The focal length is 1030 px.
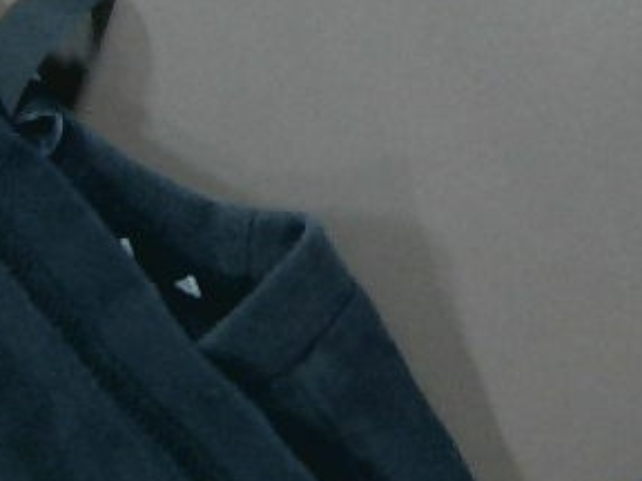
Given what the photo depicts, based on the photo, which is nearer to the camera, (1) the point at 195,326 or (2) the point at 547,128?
(2) the point at 547,128

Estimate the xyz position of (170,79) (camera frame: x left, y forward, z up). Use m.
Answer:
(0.033, 0.229, 0.035)

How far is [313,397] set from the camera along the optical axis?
20.1 centimetres

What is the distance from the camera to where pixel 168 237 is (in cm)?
22.3

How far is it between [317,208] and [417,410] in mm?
47

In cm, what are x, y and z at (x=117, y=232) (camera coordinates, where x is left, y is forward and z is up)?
(4.3, 22.7, 0.2)

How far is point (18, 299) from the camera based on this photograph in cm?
22.6

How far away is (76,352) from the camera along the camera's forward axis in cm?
22.1

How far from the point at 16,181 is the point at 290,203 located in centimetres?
5.9

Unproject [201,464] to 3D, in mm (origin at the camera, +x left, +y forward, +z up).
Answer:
(22, 209, -43)

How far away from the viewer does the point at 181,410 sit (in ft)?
0.690

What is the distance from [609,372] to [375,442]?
0.046 meters

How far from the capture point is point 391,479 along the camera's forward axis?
0.645 ft

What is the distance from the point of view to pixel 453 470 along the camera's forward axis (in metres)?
0.194

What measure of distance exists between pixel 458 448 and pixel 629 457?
33 mm

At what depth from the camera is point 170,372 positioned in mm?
211

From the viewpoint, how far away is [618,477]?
0.192 metres

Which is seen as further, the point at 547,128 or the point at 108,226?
the point at 108,226

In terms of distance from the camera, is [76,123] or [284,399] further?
[76,123]

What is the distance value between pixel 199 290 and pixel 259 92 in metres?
0.043

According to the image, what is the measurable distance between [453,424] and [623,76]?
75 mm
